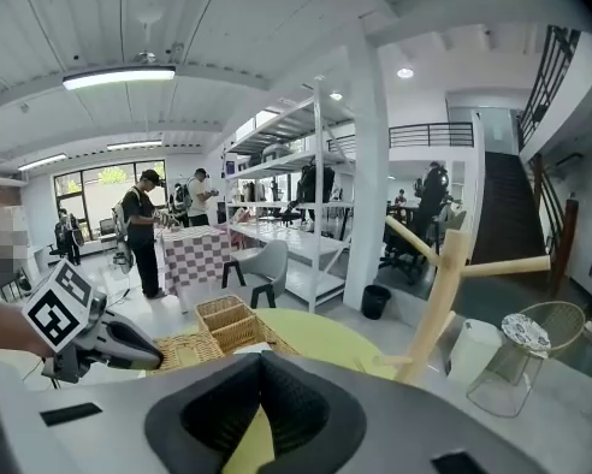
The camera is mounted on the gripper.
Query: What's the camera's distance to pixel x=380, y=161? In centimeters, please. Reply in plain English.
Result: Pixel x=380, y=161 appears at a camera distance of 148.7 cm.
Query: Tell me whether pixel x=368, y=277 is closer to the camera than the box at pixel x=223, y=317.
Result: No
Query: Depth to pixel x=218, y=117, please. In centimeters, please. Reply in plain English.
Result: Measured from the camera, pixel x=218, y=117 is 330.2 cm away.
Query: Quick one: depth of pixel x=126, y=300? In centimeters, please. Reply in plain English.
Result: Pixel x=126, y=300 has a depth from the camera of 158.0 cm.
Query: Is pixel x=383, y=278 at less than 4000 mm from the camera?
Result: Yes
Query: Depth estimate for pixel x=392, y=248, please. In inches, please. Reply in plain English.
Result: The depth of pixel x=392, y=248 is 78.0 in.
